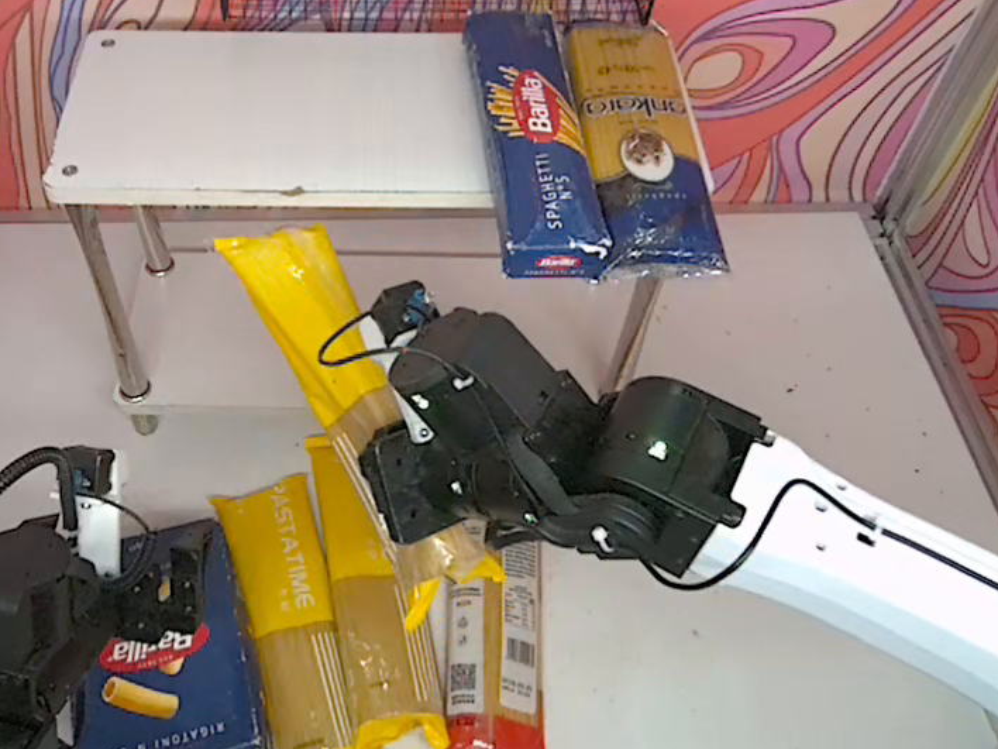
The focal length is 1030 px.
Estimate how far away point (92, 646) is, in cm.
68.0
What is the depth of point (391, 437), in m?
0.61
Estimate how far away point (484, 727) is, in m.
0.82
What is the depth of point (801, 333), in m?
1.13
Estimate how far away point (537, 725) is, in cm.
84.9
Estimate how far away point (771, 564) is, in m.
0.46
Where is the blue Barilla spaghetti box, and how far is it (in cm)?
(551, 227), 68.9 cm
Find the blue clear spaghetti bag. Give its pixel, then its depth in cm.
(666, 220), 70.7 cm
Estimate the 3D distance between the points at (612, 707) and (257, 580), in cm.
32.3
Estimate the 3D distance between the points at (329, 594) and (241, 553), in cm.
9.1
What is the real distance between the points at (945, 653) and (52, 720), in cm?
47.3
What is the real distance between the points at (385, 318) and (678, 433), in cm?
20.3
